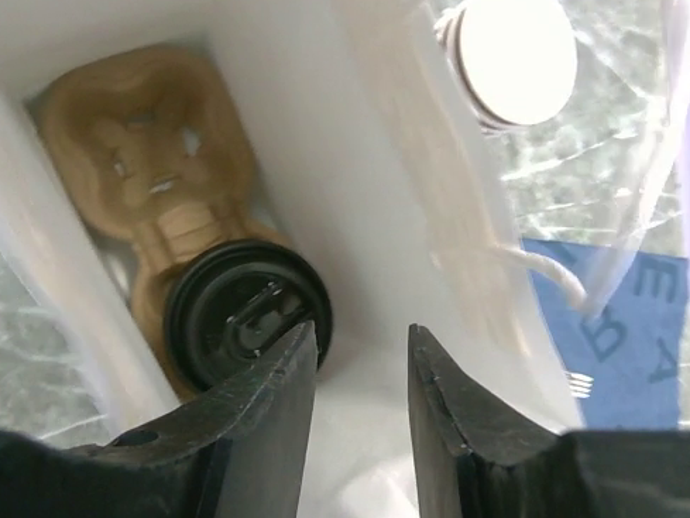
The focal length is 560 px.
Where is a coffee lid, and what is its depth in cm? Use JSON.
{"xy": [233, 315], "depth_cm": 27.2}
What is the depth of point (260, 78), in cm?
27.7
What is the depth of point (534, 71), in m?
0.346
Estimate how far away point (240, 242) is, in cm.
28.3
